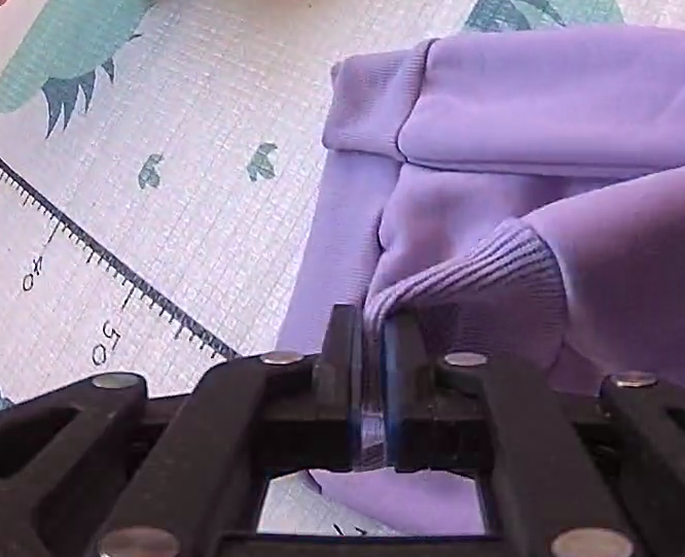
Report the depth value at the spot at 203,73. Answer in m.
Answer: Approximately 0.482 meters.
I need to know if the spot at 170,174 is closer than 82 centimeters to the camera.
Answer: Yes.
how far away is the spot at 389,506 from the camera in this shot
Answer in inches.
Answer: Approximately 12.4 inches.
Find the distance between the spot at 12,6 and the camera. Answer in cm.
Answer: Approximately 63.8 centimeters.
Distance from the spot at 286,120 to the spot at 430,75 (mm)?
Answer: Approximately 107 millimeters.
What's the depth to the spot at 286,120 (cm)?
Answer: Approximately 43.6 centimeters.
